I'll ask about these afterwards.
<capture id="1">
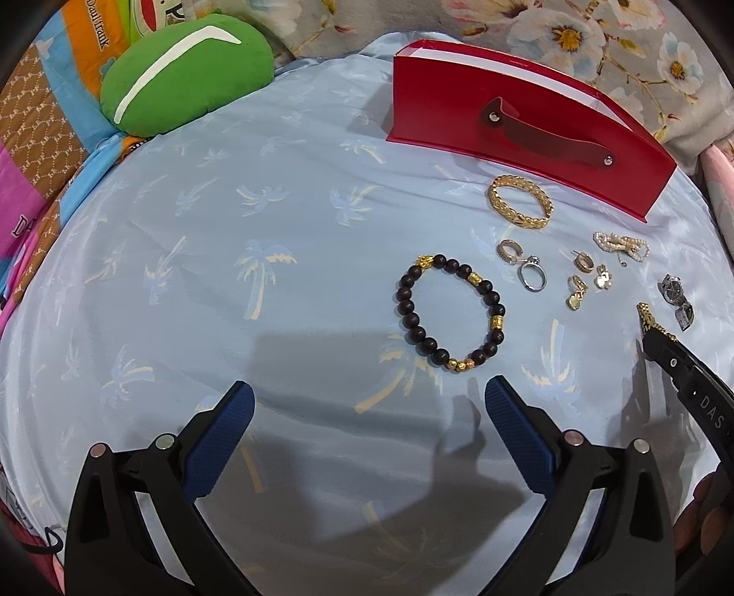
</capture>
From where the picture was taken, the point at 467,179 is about 21 cm away.
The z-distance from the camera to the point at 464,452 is 11 cm.
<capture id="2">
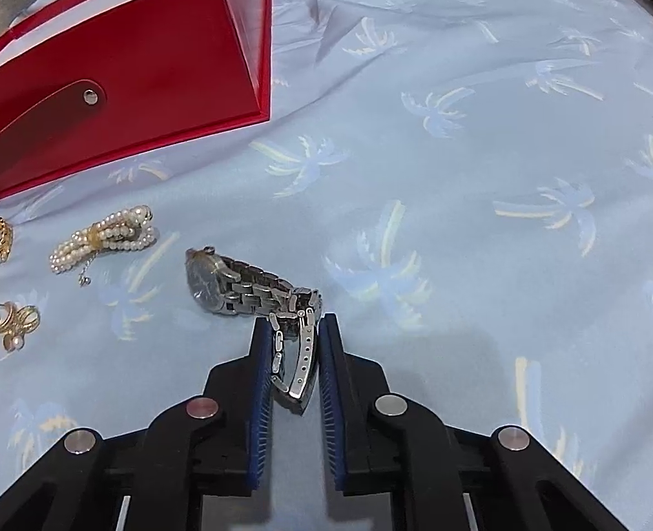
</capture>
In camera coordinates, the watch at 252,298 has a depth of 14 cm.
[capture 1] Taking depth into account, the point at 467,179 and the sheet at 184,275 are 23 cm apart.
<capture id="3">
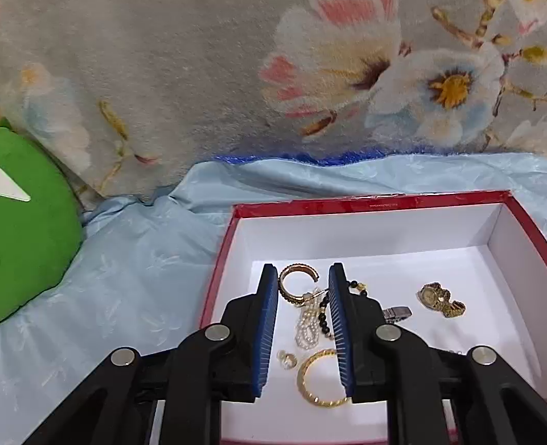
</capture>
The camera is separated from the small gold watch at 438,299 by 30 cm.
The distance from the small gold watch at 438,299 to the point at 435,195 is 11 cm.
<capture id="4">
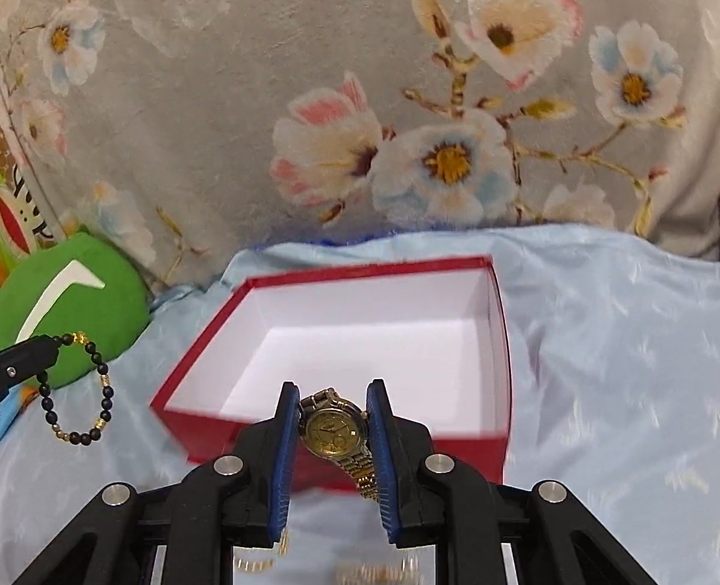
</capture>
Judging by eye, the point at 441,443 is 23 cm from the camera.
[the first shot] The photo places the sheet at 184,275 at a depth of 17 cm.
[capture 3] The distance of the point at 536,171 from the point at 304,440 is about 53 cm.
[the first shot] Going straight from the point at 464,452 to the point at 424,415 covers 3 cm.
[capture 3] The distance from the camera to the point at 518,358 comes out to 23 cm.
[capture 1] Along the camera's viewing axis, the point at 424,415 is 12 cm out.
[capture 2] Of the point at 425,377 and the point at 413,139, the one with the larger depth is the point at 413,139.
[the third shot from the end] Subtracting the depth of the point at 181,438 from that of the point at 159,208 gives 12 cm.
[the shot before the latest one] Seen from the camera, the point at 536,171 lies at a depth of 40 cm.
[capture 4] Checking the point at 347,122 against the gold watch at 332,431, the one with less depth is the gold watch at 332,431.
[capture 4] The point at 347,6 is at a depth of 35 cm.
